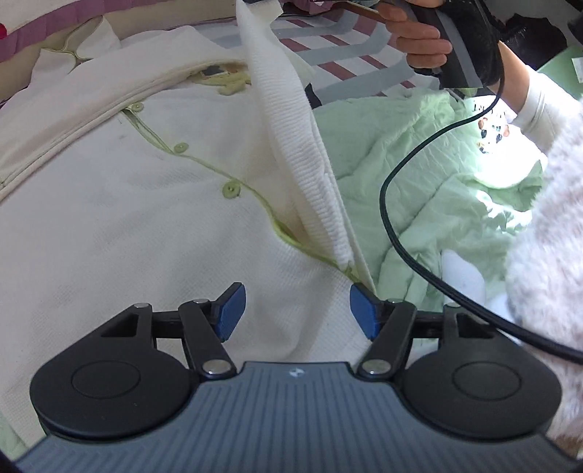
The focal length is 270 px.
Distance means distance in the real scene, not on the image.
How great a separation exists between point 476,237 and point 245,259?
32.5 centimetres

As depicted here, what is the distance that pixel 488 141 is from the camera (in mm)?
503

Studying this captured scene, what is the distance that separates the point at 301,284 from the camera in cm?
19.2

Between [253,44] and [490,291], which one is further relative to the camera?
[490,291]

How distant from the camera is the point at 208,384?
5.3cm

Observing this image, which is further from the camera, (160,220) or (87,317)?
(160,220)

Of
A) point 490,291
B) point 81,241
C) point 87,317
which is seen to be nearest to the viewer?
point 87,317

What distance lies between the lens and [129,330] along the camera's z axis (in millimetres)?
79

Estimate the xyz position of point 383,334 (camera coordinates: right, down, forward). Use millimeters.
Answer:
(27, 33, 75)

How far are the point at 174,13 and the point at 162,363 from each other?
2.201 feet

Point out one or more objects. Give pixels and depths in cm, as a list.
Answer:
- cream garment [120, 233]: 19.0 cm
- green blanket [419, 160]: 37.4 cm

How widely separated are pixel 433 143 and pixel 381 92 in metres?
0.163

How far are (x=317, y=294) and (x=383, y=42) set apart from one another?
86.1cm

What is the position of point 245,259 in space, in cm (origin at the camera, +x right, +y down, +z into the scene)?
(-3.6, 2.4, 19.6)

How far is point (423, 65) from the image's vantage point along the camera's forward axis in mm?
202

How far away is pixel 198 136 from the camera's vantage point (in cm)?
27.2

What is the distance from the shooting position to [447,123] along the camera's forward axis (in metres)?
0.531

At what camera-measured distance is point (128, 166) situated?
232 mm
